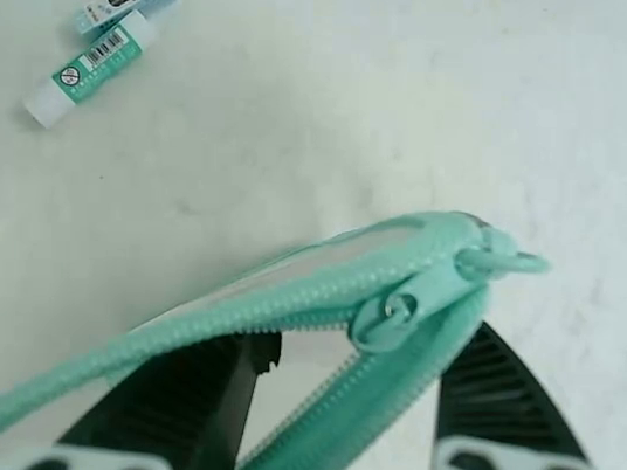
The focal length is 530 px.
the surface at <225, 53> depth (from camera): 11.5 inches
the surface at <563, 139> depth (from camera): 11.8 inches
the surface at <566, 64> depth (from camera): 11.9 inches
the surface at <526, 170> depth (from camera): 11.8 inches
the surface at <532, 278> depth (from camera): 11.7 inches
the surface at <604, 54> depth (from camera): 12.0 inches
